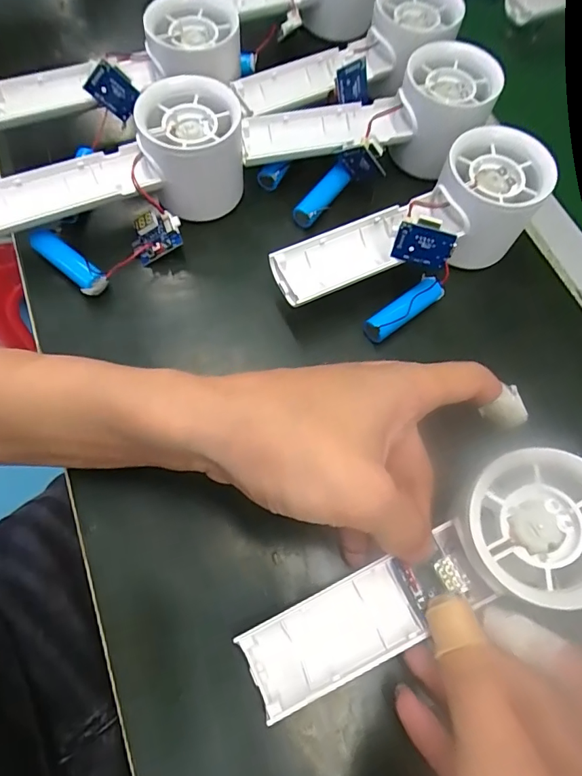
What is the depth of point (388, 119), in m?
0.271
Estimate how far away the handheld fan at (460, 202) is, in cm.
26.0
